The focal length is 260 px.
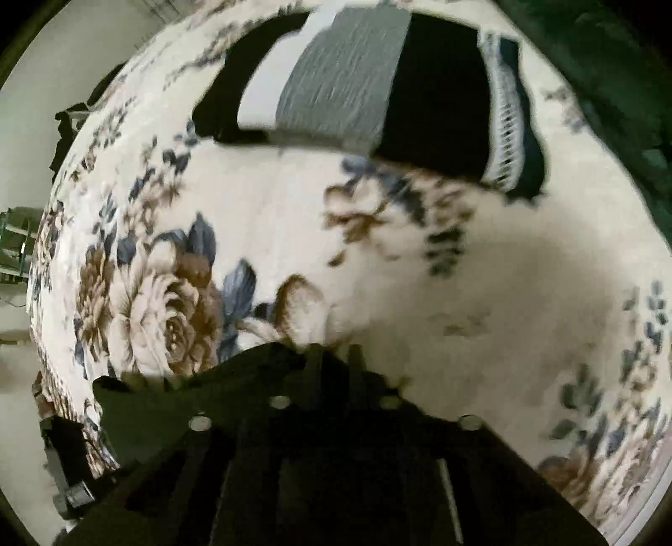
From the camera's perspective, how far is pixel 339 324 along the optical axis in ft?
0.548

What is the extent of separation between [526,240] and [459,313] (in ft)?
0.258

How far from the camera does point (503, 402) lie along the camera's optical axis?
0.141m

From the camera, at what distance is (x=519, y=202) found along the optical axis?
15.3 cm

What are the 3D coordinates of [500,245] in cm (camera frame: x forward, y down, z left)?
(15.4, -2.9, -11.7)

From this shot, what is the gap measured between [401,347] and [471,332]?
1.89 inches

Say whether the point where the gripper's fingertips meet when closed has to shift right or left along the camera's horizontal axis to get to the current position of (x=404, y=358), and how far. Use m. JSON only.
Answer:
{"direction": "right", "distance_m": 0.044}

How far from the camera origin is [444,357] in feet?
0.504

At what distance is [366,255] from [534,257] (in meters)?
0.126

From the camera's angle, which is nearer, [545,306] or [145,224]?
[545,306]

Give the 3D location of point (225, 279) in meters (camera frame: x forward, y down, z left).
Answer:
(0.182, -0.006, 0.079)

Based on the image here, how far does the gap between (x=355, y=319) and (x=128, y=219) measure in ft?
0.792

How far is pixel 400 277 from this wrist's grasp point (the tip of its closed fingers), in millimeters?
69

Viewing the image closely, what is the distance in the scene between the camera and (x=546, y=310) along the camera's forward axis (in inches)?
5.62

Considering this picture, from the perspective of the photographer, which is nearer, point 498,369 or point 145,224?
point 498,369

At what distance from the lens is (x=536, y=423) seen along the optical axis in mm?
131

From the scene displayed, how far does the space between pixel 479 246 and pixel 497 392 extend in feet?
0.333

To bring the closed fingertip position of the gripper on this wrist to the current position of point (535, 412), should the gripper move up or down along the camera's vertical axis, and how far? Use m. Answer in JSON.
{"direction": "down", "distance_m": 0.056}

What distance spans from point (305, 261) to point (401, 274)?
0.208 ft

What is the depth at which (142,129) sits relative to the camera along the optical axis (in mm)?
214

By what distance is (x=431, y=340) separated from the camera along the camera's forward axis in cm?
15.6

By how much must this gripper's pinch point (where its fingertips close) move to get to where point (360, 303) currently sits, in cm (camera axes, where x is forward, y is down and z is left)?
(3.7, -2.6, -1.7)

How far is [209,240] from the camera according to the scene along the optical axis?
7.32 inches

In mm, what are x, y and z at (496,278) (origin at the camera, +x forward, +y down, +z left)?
(152, -6, -111)
